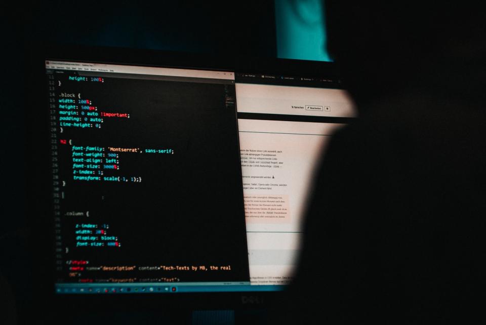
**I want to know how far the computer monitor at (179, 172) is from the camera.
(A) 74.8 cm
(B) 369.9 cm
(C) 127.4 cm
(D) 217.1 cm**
(A)

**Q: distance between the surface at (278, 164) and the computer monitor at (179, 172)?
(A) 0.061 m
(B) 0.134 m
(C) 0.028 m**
(B)

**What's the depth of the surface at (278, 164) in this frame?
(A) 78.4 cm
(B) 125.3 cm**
(A)

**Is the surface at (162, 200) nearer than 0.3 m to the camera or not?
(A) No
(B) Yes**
(A)

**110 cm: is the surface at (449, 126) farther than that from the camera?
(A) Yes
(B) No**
(B)

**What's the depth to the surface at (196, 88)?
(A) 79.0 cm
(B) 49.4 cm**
(A)

